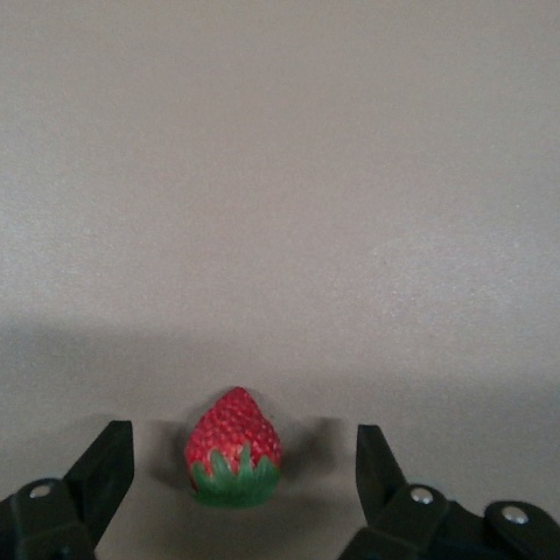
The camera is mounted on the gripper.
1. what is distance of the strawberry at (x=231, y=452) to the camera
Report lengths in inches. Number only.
5.5
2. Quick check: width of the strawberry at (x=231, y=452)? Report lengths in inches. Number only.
1.2
